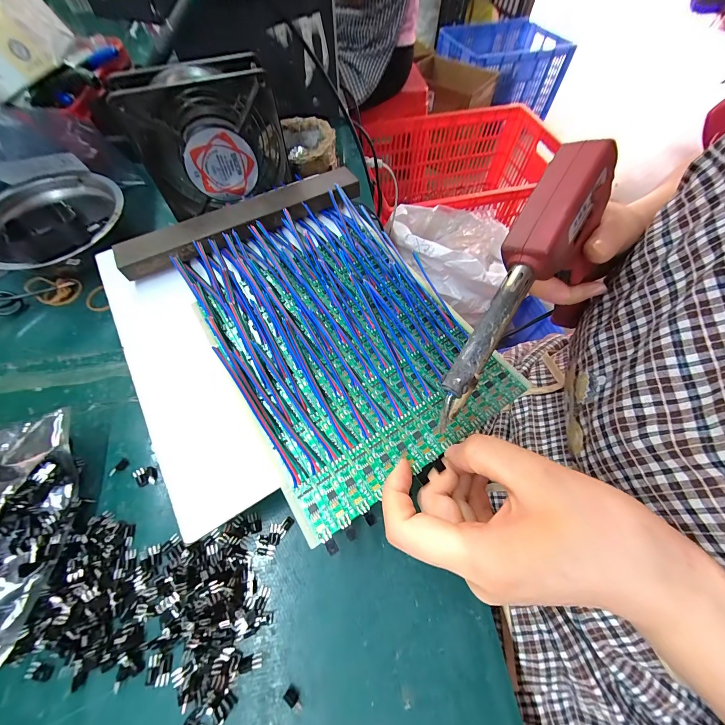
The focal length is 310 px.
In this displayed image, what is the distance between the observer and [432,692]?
0.533 ft

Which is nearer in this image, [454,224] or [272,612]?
[272,612]

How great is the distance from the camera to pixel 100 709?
0.159 meters

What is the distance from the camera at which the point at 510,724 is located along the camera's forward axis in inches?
6.16

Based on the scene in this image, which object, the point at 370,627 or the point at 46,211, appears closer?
the point at 370,627

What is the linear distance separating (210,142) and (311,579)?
1.108ft

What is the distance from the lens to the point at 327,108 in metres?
0.433

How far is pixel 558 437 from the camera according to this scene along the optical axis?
0.889 feet

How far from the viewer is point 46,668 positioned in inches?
6.52

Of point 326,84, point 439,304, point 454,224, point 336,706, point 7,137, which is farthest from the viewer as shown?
point 454,224

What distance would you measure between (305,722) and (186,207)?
0.393 m

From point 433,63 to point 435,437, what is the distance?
229.3 centimetres

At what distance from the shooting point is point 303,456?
0.183 m

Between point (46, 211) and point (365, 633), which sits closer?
point (365, 633)

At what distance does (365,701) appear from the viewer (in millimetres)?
161

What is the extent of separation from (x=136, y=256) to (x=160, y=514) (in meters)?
0.187

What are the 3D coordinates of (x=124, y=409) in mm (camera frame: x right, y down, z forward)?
(-180, 35, 232)

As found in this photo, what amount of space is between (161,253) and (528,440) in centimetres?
35.3

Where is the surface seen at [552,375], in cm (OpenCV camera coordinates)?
(19.6, 1.4, 31.7)

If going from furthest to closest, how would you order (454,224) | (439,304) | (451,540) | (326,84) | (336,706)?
(454,224)
(326,84)
(439,304)
(336,706)
(451,540)

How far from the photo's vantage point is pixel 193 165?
264 mm

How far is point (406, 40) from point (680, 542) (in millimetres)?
1423

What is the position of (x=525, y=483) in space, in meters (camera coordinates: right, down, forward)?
(0.073, 0.054, 0.138)
